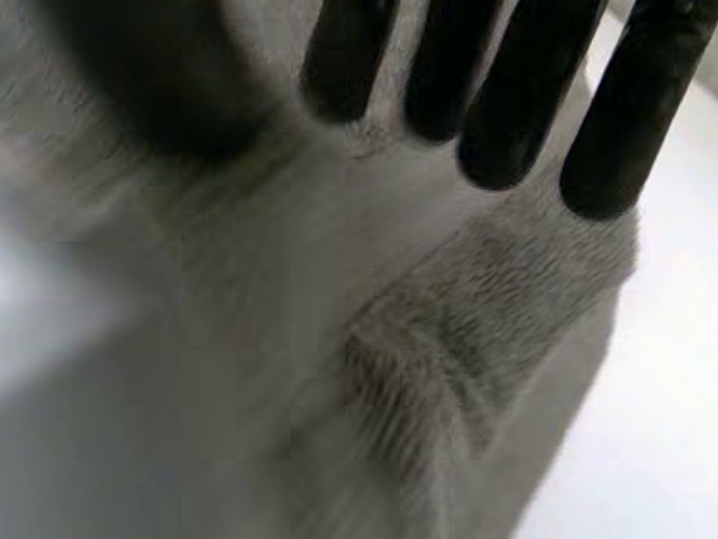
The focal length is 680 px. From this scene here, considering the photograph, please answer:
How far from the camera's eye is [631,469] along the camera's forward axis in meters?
0.221

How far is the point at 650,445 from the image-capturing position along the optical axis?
0.229 meters

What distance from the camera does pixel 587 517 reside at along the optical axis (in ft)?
0.675

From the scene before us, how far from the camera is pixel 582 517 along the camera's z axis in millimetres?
205

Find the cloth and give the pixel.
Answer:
(435,336)

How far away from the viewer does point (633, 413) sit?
0.235 m

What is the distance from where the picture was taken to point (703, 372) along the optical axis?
265 mm

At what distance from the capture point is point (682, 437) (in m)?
0.237

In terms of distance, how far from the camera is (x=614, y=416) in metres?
0.232
